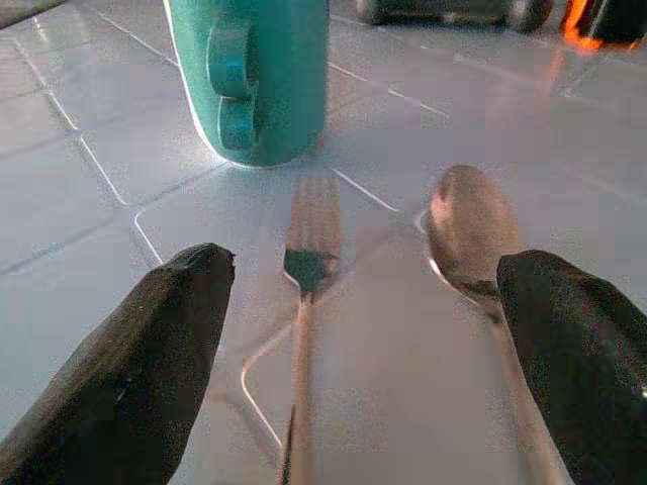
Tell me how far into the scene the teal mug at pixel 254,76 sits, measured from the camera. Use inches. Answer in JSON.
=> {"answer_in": 7.2}
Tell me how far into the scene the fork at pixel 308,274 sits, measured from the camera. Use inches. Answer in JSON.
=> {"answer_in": 6.7}
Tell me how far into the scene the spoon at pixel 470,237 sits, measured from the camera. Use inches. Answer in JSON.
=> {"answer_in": 6.7}
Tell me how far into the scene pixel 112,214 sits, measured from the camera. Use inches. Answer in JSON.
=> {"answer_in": 8.0}
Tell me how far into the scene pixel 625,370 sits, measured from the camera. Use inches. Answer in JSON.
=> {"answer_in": 2.4}
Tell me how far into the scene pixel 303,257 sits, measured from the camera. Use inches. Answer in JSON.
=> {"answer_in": 7.0}
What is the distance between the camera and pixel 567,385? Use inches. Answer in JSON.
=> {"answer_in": 2.8}
